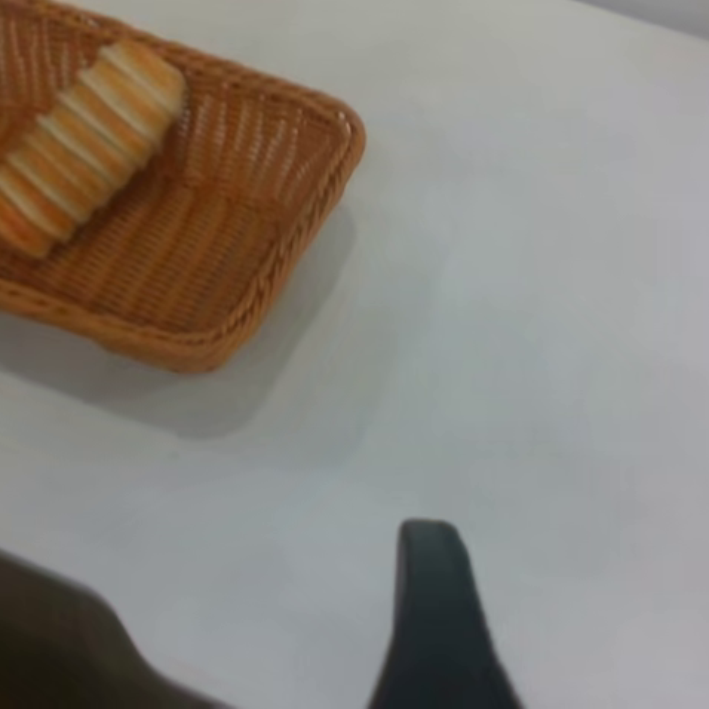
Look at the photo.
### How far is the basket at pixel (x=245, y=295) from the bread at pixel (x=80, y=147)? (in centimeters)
The straight-line distance between the basket and the bread is 15.6 centimetres.

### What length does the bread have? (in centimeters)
The length of the bread is about 14.1 centimetres.

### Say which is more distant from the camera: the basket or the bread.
Given the basket and the bread, the farther one from the lens is the bread.

